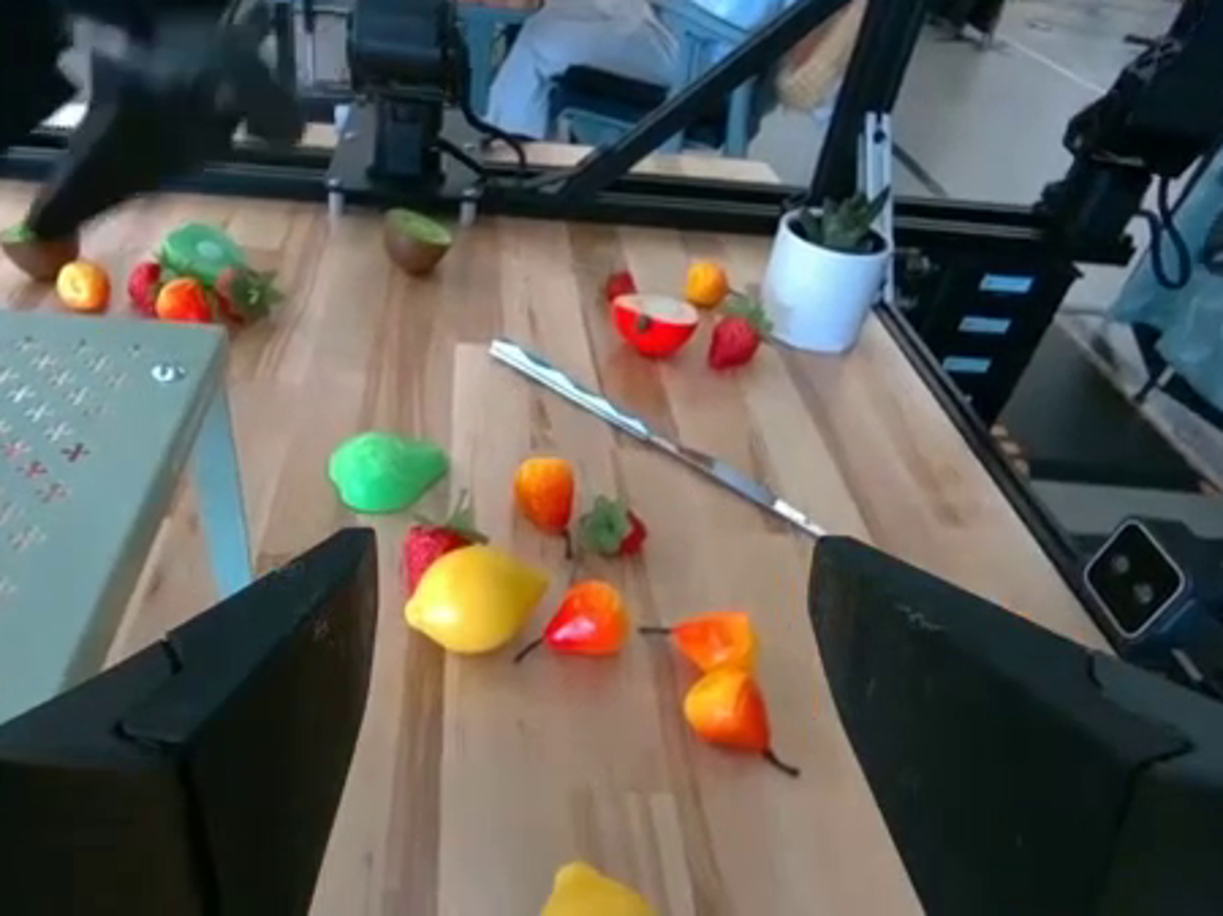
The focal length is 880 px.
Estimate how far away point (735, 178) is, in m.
0.83
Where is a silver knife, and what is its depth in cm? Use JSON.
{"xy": [528, 362], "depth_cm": 54.4}
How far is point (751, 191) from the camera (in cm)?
78.4
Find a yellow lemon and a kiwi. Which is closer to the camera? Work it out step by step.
Yellow lemon: at (482, 588), depth ~ 35.8 cm
Kiwi: at (414, 237), depth ~ 61.8 cm
Depths: 35.8 < 61.8
Answer: yellow lemon
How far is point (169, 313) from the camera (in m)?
0.54
